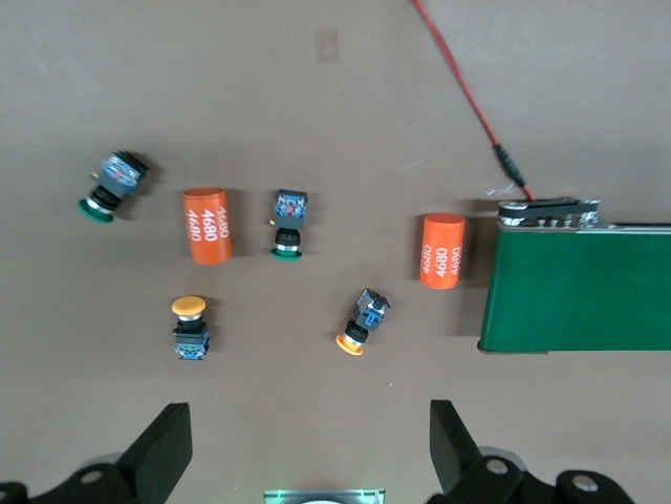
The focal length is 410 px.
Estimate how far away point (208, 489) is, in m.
0.641
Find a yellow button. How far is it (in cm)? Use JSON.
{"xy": [190, 305], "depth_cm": 50.1}
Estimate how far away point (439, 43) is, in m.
0.419
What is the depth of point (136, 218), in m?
0.478
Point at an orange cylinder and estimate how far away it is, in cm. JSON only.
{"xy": [206, 207], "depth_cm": 43.6}
